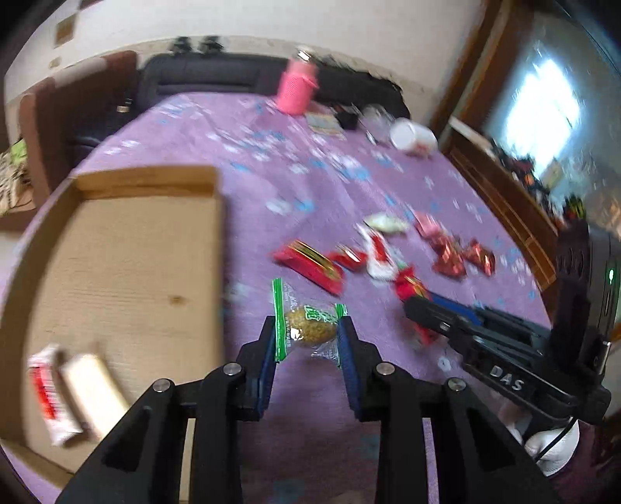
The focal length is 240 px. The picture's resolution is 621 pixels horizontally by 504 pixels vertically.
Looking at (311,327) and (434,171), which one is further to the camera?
(434,171)

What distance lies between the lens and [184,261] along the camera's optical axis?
0.193 metres

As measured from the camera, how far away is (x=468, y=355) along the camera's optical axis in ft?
0.336

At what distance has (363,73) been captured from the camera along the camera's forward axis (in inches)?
48.83

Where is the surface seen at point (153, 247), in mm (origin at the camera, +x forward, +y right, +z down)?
(190, -146, -12)

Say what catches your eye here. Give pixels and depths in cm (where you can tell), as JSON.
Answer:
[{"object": "cardboard box", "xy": [116, 248], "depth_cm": 17.5}, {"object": "clear green-edged snack packet", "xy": [310, 328]}]

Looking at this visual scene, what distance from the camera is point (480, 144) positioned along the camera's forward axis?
1.008 m

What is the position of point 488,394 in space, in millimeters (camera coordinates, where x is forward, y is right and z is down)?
(179, 202, 150)

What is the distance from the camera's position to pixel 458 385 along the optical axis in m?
0.063

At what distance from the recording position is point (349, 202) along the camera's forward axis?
1.034ft

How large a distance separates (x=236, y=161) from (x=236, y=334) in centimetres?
24.7

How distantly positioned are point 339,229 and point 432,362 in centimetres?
17.9

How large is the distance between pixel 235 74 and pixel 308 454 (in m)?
1.594

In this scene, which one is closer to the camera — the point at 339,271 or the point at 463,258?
the point at 339,271

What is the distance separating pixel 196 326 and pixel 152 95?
1.601 m

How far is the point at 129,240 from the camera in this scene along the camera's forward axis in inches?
7.29

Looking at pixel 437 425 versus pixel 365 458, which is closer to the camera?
pixel 437 425

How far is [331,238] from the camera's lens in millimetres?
263
